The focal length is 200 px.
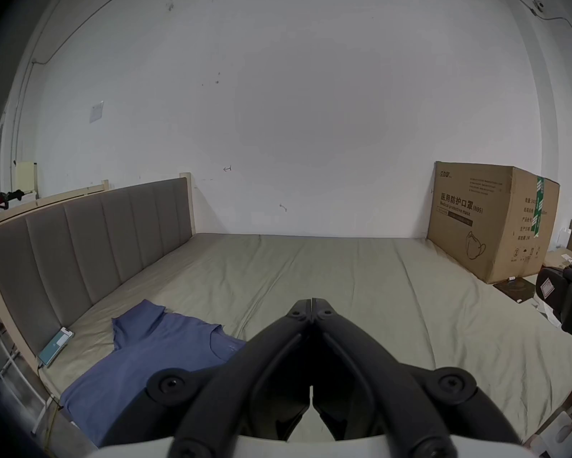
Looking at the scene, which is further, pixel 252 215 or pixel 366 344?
pixel 252 215

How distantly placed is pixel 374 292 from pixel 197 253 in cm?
79.5

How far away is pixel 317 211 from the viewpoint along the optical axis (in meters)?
1.146

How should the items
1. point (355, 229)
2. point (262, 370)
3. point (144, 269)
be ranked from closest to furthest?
point (262, 370) < point (144, 269) < point (355, 229)

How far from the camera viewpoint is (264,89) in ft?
3.172

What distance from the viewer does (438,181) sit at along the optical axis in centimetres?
96.4

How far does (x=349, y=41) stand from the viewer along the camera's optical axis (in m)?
0.802

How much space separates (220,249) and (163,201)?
0.378 m

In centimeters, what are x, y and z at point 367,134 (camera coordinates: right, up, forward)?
(44.0, 52.2, 98.0)

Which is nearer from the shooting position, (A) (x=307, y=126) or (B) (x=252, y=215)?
(A) (x=307, y=126)

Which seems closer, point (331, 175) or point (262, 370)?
point (262, 370)

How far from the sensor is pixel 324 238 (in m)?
1.125

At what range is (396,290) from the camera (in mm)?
614

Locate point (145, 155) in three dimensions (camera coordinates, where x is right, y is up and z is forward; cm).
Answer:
(-98.8, 48.5, 115.5)

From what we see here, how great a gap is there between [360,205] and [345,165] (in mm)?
246

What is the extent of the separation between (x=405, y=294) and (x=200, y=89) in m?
1.478

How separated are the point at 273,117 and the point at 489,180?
1114 millimetres

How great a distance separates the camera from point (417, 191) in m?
1.041

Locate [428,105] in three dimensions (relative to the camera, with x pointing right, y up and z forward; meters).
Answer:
(0.829, 0.735, 0.859)

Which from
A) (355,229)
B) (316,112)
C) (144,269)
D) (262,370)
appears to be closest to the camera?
(262,370)

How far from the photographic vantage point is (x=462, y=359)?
29.4 centimetres

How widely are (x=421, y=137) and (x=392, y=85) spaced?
1.155 feet

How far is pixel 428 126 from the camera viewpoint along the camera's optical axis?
904mm
